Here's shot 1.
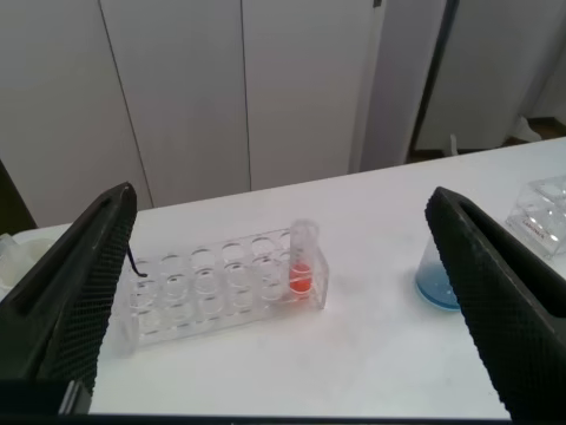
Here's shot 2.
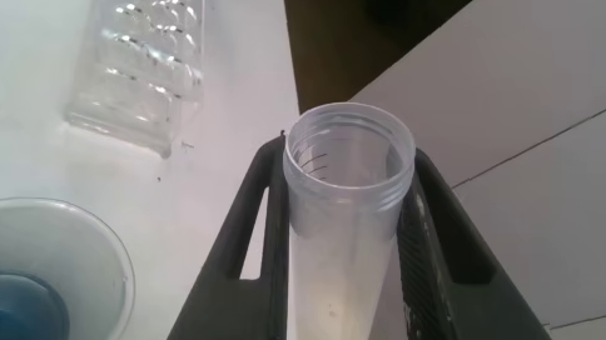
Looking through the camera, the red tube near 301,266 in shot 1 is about 0.419 m away.
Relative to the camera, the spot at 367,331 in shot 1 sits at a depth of 0.452 m.
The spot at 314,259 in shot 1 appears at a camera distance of 0.417 m.
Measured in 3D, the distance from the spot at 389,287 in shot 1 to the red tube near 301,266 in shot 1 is 0.145 m.
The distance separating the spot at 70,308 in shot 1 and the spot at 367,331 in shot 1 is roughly 0.421 m.
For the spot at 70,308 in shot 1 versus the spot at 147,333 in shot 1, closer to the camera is the spot at 70,308 in shot 1.
